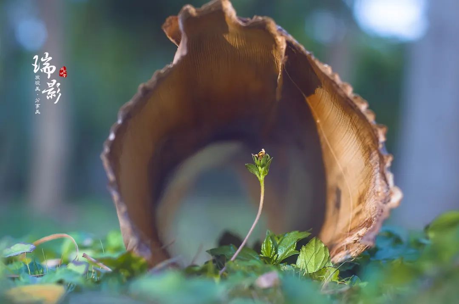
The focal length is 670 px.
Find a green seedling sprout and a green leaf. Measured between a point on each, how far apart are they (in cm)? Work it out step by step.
Green seedling sprout: at (260, 174), depth ≈ 37.8 cm
Green leaf: at (313, 256), depth ≈ 37.0 cm
Offset across the image ≈ 5.4 cm
Depth offset = 37.8 − 37.0 = 0.8 cm
Distance = √(offset across the image² + depth offset²) = √(5.4² + 0.8²) = 5.5 cm
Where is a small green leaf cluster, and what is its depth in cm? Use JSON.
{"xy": [281, 246], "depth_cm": 38.3}
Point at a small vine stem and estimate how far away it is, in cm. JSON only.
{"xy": [251, 227], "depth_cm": 37.4}
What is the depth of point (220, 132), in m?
0.473
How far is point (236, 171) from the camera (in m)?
0.520
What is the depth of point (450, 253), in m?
0.291
